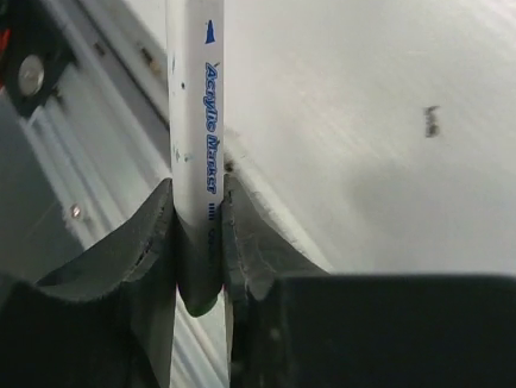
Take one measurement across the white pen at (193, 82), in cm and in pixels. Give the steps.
Real span: about 1.2 cm
Opposite edges: (168, 82), (222, 82)
Span in the image = 222 - 168 = 54 px
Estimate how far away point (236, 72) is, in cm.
23.0
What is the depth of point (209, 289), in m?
0.117
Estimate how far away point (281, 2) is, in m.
0.215
